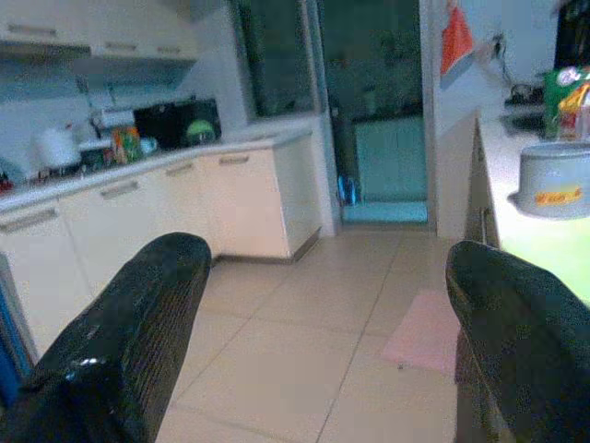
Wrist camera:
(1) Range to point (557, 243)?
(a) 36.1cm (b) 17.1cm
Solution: a
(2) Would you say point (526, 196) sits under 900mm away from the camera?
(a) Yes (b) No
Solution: a
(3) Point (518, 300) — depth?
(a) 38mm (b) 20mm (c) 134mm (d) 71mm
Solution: d
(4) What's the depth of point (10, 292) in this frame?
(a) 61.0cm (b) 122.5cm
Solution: b
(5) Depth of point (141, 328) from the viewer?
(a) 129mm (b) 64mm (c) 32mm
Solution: b
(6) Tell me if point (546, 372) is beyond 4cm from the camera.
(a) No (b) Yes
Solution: b
